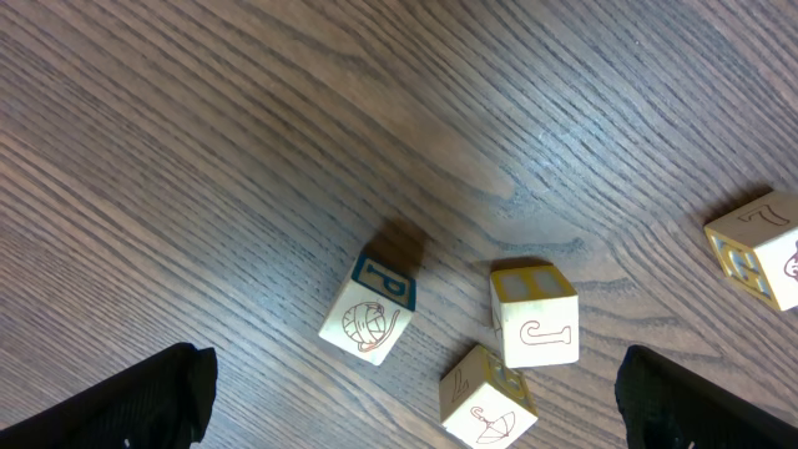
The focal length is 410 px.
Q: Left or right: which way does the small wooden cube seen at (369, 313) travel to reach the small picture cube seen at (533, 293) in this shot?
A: right
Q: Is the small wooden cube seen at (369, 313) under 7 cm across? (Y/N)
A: Y
